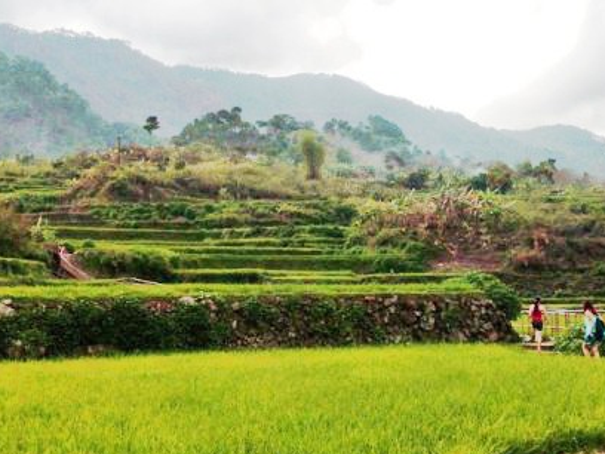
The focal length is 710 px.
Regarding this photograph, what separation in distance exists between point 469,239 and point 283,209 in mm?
17540

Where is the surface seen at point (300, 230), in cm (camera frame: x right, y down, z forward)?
(-13, 27, 5358)

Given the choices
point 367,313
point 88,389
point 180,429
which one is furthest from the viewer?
point 367,313

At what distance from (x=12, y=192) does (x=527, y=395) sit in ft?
211

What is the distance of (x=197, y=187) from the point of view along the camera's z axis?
2906 inches

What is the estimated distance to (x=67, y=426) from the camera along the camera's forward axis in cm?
691

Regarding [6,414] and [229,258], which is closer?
[6,414]

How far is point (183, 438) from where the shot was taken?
6.38 metres

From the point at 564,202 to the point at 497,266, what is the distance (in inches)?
1068

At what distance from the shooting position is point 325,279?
3206cm

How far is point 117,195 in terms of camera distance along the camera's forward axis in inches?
2592

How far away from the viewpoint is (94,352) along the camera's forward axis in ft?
49.4

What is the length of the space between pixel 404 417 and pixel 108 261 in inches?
1041

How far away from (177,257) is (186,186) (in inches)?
1601

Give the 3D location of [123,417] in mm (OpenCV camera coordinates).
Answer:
(-1812, 1940, 7386)

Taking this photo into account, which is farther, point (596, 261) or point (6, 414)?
point (596, 261)

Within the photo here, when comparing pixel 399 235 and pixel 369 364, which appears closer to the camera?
pixel 369 364

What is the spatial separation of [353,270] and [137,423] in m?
34.7

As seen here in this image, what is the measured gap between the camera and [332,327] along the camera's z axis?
18.4m

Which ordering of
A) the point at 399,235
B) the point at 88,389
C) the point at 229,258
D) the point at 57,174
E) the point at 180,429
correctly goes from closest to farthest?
the point at 180,429
the point at 88,389
the point at 229,258
the point at 399,235
the point at 57,174

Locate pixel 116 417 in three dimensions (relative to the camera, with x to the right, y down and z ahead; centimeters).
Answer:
(-188, 194, 737)

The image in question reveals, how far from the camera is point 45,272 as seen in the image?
25.6 m

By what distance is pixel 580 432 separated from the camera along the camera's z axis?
7383 mm
